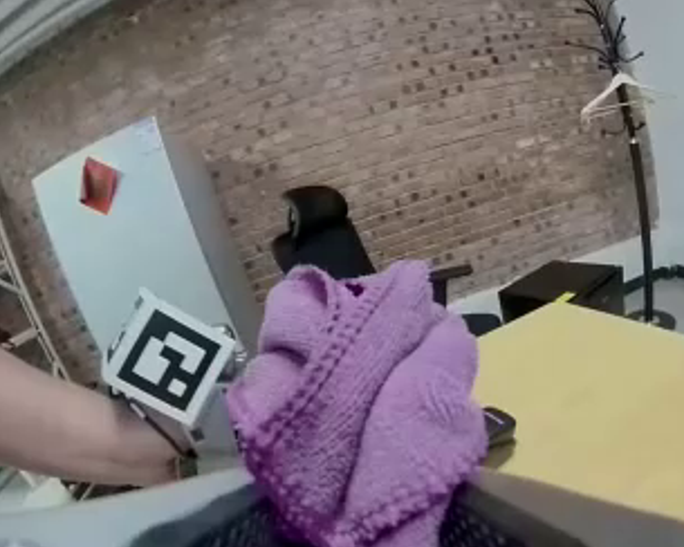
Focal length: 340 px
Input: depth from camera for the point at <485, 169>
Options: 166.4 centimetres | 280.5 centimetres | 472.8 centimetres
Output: 166.4 centimetres
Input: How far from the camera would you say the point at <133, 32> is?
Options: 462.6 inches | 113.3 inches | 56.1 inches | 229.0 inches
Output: 56.1 inches
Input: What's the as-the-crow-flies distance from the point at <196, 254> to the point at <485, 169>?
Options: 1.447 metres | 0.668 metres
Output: 1.447 metres
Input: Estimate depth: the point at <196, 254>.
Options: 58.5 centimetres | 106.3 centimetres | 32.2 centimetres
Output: 106.3 centimetres
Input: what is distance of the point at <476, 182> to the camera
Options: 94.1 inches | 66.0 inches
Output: 66.0 inches
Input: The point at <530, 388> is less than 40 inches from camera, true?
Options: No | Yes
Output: Yes
